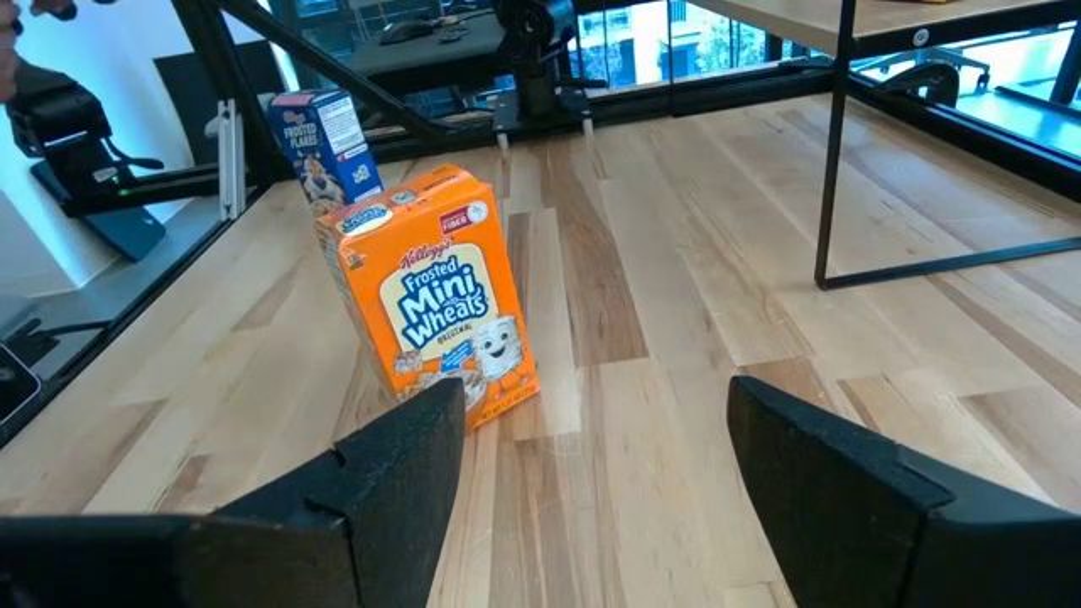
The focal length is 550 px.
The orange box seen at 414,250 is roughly 75mm across.
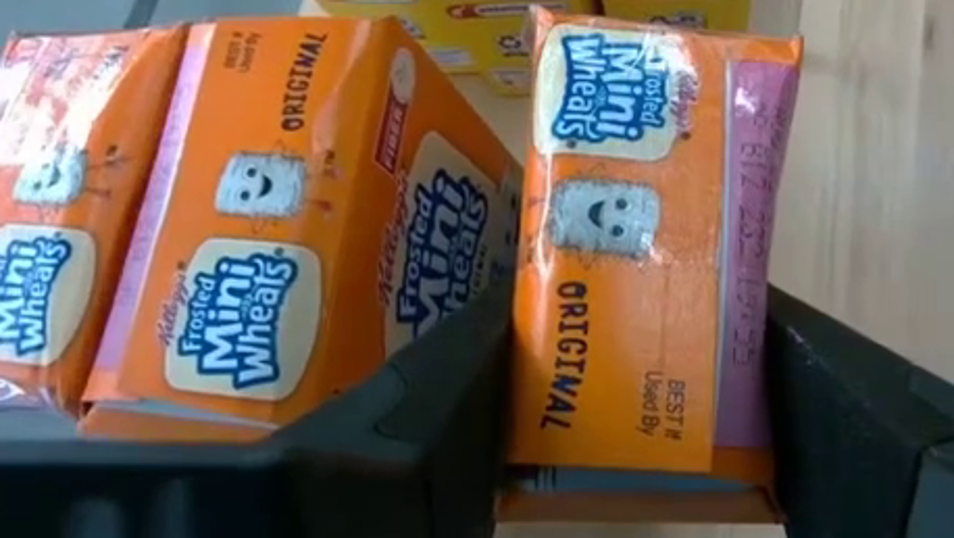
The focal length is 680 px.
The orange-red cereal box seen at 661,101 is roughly 32mm across.
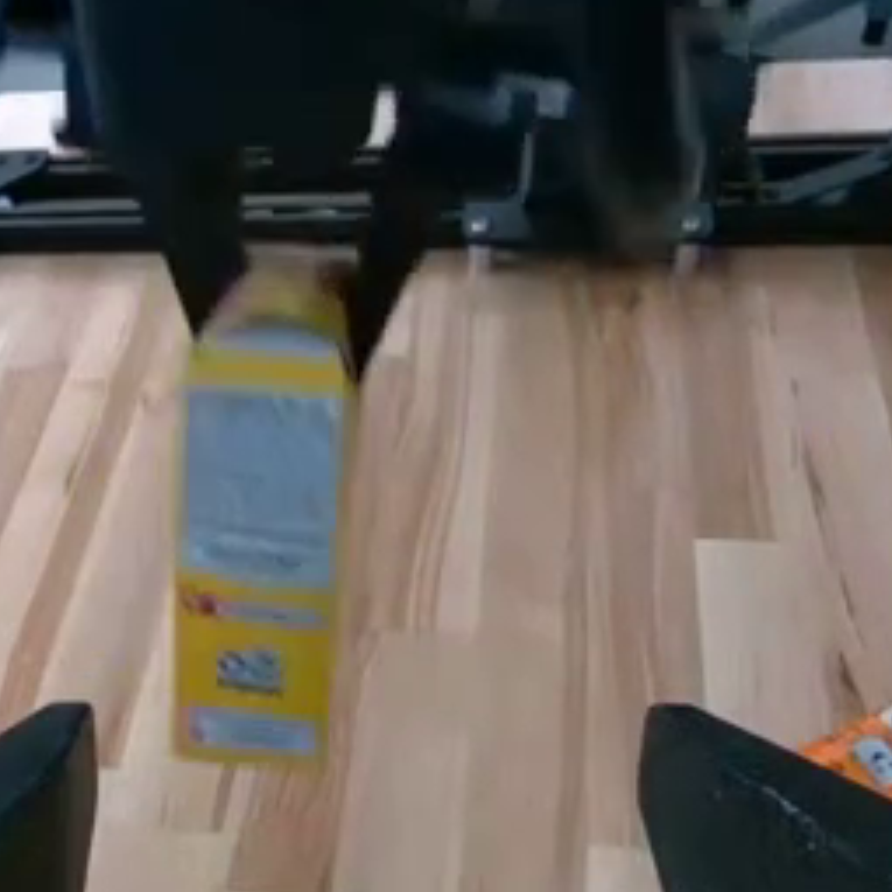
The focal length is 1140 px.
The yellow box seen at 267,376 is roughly 37mm across.
